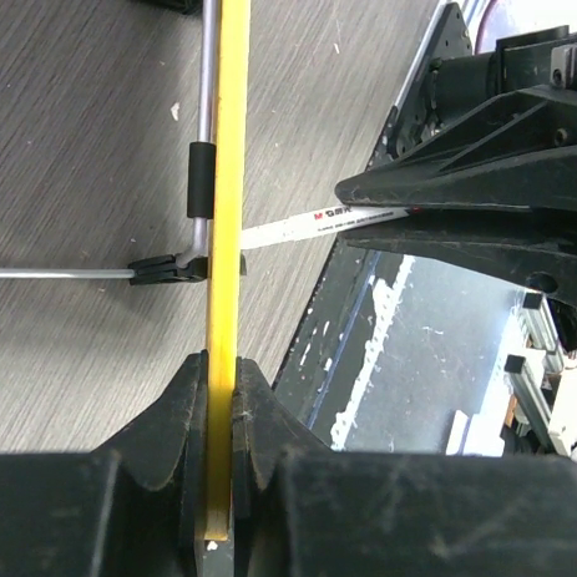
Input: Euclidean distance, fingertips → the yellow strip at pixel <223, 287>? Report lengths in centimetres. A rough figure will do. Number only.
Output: 4
